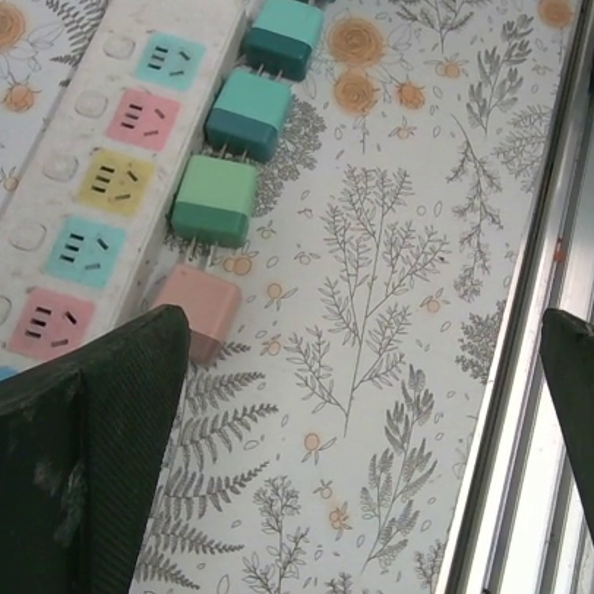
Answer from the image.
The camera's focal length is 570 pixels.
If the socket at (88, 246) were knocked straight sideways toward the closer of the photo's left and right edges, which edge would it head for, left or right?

left

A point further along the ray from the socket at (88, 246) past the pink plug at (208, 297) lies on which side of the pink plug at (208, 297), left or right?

right

